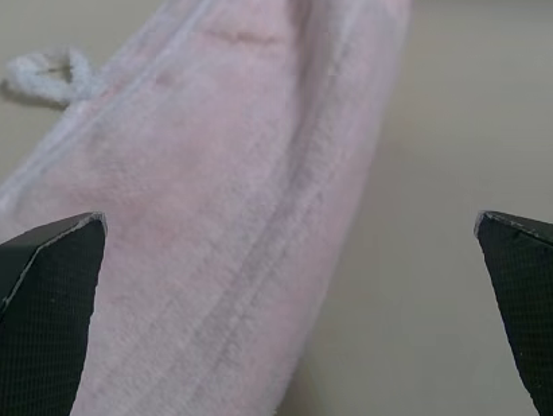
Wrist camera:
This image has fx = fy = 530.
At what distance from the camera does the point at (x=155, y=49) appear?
approx. 8.2 in
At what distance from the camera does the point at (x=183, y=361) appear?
approx. 4.9 in
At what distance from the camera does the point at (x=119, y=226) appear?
approx. 5.8 in
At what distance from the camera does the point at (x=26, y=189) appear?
approx. 6.3 in
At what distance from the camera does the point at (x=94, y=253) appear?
approx. 3.8 in
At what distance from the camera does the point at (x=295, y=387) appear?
approx. 5.2 in
